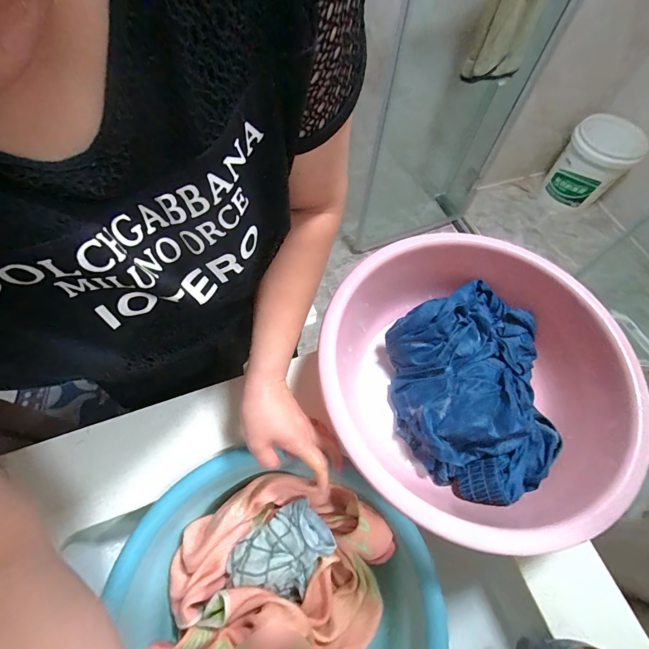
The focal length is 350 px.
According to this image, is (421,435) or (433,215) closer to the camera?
(421,435)

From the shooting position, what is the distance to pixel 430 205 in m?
1.643

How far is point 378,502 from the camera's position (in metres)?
0.438

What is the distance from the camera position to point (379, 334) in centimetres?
53.8

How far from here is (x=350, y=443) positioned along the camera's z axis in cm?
36.1

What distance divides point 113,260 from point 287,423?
0.794 feet

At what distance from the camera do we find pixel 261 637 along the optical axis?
385 millimetres

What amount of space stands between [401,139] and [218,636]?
1537 millimetres

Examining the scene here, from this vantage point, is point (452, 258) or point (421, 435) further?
point (452, 258)

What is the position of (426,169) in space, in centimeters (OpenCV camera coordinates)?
(41.9, -63.7, 142.6)

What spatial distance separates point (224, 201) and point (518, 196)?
191.8 cm

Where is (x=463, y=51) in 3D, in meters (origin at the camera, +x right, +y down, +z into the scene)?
(0.471, -0.923, 1.177)

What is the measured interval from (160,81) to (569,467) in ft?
1.748

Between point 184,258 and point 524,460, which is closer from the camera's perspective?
point 184,258

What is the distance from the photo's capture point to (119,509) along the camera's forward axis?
16.99 inches

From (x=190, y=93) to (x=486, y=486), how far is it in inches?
18.64

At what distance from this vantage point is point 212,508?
1.588 feet

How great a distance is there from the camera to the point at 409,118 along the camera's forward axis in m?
1.327

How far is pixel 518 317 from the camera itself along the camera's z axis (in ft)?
1.593

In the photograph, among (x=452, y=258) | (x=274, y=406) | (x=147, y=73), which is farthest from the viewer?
(x=452, y=258)

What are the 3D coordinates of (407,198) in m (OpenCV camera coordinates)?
(0.398, -0.605, 1.673)

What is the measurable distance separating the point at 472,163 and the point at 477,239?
3.908ft

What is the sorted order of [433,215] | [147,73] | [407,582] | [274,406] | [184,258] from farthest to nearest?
[433,215]
[407,582]
[274,406]
[184,258]
[147,73]
